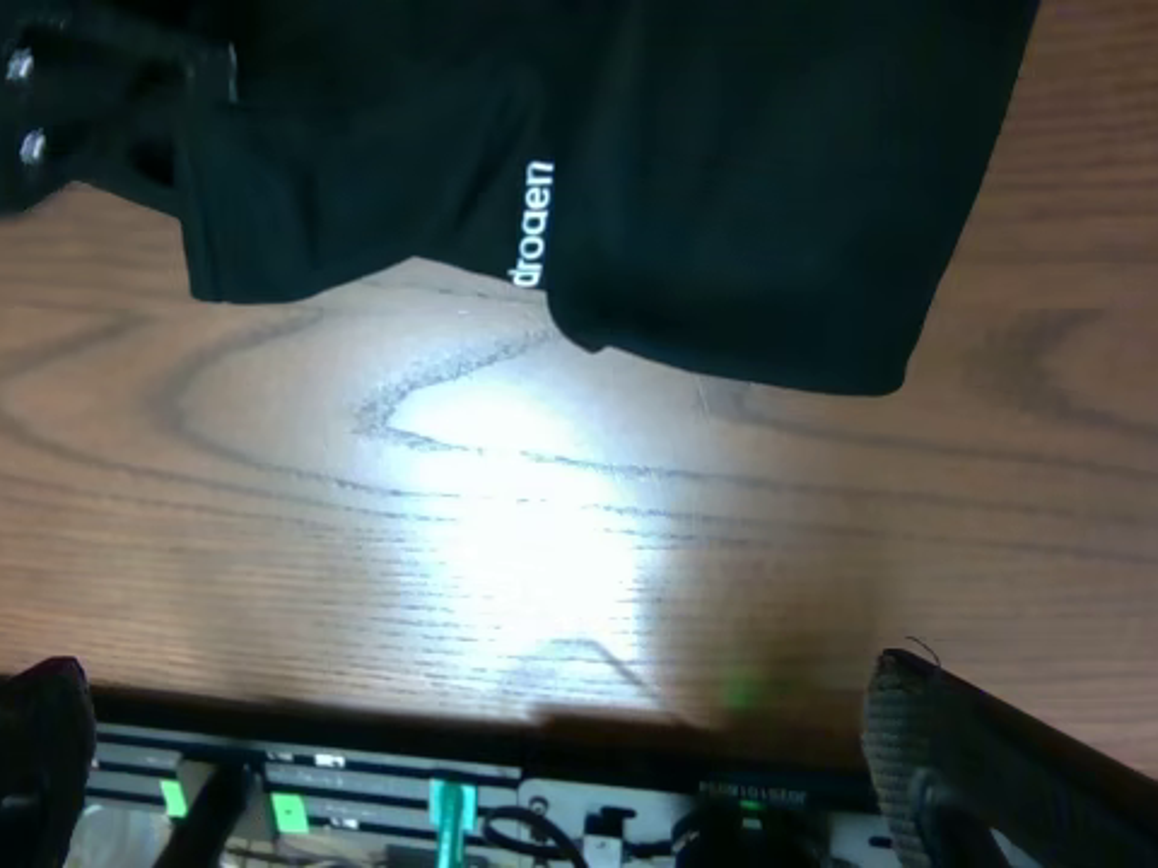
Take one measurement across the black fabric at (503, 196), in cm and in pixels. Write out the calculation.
True size ≈ 25.7 cm
Edge pixels: (186, 196), (973, 196)
Size in the image = 973 - 186 = 787 px
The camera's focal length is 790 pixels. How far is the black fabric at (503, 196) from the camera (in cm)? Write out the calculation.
Distance = focal length × true size / size in the image = 790 × 25.7 / 787 = 25.8 cm
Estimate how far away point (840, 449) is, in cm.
29.2
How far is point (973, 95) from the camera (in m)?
0.237
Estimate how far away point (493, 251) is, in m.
0.282
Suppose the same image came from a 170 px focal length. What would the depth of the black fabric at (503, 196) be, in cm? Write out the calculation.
Distance = focal length × true size / size in the image = 170 × 25.7 / 787 = 5.6 cm
